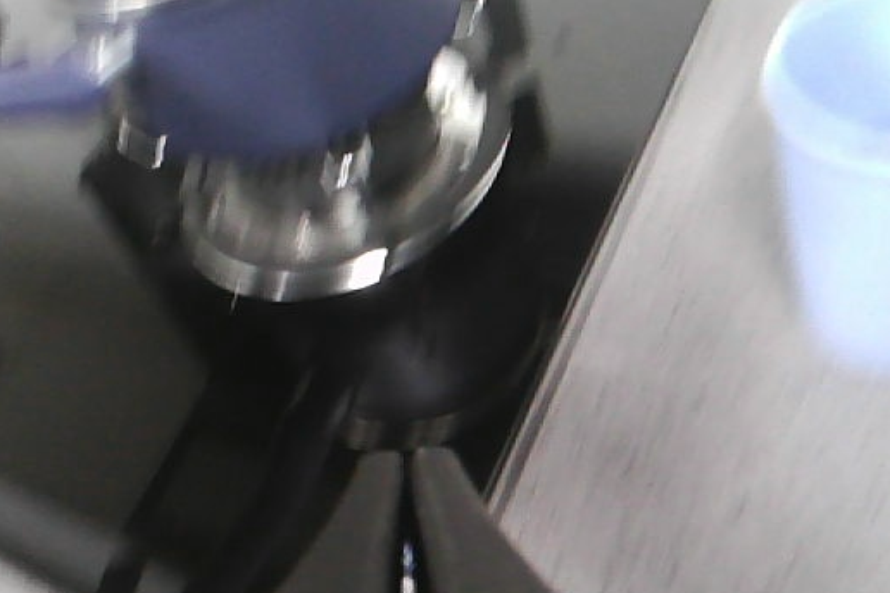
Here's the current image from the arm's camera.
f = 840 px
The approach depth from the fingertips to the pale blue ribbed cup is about 17.8 centimetres.
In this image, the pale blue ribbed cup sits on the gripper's right.
